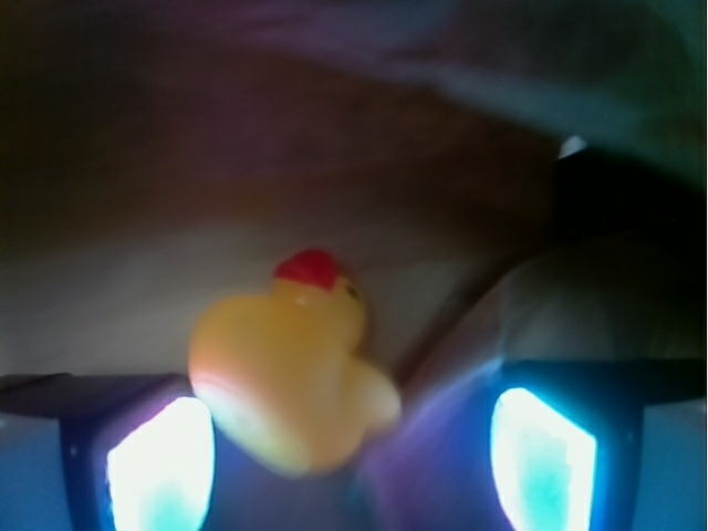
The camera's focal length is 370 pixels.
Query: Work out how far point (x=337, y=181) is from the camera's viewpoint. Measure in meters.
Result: I'd estimate 0.077 meters.
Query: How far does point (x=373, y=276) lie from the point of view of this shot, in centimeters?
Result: 7.6 centimeters.
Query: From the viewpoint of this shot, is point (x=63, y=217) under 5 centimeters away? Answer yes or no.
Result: no
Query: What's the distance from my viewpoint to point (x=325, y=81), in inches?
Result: Estimated at 2.9 inches.
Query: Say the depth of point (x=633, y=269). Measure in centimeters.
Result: The camera is 7.5 centimeters from point (x=633, y=269).
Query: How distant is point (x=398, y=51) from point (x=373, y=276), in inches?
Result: Best guess: 1.9 inches.
